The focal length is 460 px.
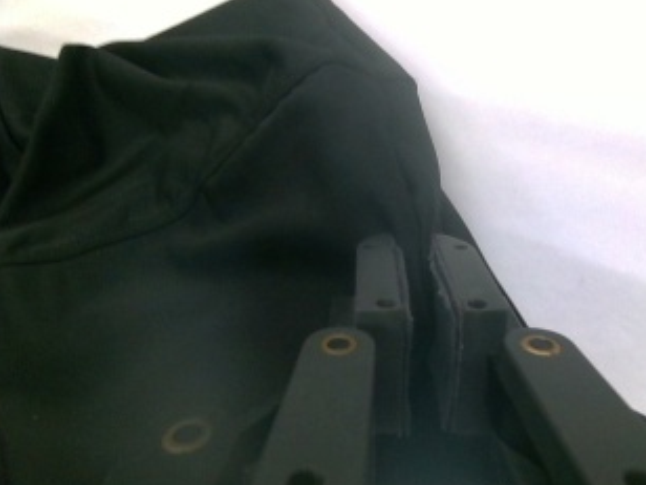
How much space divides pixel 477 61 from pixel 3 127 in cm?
22.7

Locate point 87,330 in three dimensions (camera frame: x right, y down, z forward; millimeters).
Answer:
(-86, 33, 177)

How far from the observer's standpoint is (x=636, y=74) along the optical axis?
0.551 feet

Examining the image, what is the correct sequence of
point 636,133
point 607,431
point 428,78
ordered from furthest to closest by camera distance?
1. point 428,78
2. point 636,133
3. point 607,431

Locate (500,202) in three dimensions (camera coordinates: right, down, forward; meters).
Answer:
(0.064, -0.015, 0.160)

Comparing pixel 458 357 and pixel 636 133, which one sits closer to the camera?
pixel 458 357

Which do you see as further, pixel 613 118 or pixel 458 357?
pixel 613 118

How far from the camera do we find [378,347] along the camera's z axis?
0.077 m

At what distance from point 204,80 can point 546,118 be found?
0.493ft

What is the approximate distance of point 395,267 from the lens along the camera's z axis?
9.3 cm

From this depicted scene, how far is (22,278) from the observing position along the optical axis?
19.4cm

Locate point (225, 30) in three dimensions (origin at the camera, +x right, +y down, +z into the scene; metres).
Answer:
(-0.048, -0.106, 0.233)

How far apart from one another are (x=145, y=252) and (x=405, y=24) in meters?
0.158

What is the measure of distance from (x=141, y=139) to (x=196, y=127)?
2.7 cm

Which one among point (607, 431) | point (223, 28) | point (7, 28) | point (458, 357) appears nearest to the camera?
point (607, 431)

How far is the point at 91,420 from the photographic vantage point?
0.510 feet

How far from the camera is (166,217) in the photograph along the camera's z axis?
0.625ft

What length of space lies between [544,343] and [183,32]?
241mm

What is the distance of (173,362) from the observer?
162 millimetres

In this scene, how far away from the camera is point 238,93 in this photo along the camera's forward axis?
207 millimetres

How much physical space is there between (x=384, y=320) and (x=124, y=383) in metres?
0.121

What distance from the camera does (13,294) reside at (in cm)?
19.2

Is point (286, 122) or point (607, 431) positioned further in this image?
point (286, 122)
